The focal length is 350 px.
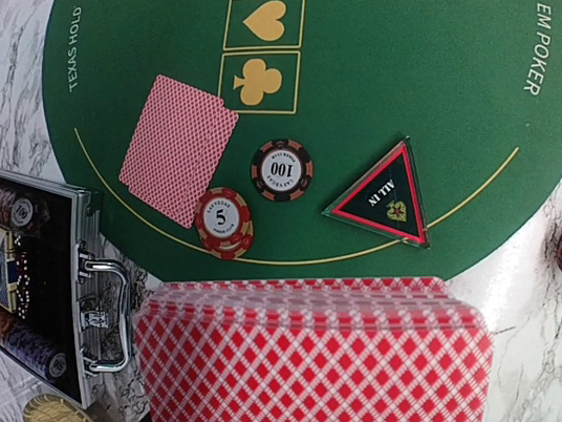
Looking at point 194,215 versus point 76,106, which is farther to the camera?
point 76,106

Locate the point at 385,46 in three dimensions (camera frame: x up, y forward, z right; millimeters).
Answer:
(104, 201, 65)

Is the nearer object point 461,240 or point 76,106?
point 461,240

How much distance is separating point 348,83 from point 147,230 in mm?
179

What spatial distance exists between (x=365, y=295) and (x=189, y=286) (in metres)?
0.03

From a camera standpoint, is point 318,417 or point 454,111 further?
point 454,111

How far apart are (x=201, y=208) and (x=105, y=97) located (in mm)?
133

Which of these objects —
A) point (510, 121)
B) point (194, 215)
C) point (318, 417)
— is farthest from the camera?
point (194, 215)

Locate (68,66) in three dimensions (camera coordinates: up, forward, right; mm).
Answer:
(134, 271, -198)

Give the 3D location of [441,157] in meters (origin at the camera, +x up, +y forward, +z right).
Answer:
(0.033, 0.199, 0.098)

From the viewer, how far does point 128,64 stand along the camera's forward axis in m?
0.25

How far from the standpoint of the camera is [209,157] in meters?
0.24

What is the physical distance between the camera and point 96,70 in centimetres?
26.1

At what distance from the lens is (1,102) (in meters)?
0.31

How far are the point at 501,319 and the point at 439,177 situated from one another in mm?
106

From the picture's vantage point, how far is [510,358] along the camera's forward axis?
197 millimetres

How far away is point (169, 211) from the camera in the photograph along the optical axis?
9.88 inches

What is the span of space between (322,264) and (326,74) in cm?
12.2

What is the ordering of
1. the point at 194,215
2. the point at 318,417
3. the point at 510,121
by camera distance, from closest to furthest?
1. the point at 318,417
2. the point at 510,121
3. the point at 194,215

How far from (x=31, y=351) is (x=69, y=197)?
168 mm

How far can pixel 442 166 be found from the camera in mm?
199

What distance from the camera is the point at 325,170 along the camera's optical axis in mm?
219

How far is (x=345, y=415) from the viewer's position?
5.1cm
